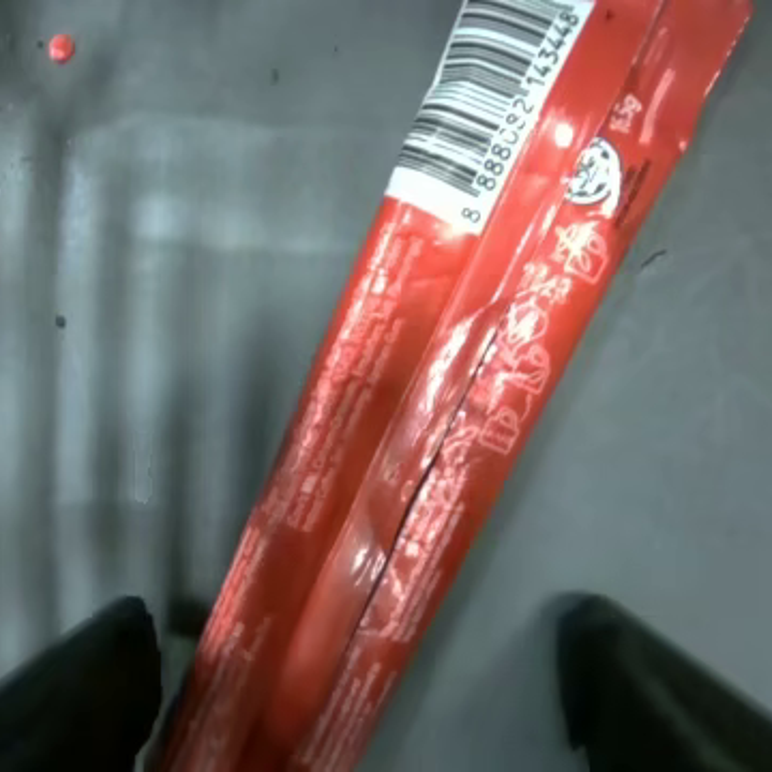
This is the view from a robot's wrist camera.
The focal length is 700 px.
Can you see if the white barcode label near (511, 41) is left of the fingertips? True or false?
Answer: False.
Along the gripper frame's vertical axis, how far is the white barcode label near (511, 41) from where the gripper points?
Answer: Up: 0.07m.
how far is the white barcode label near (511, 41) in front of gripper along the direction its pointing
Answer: 0.02m.
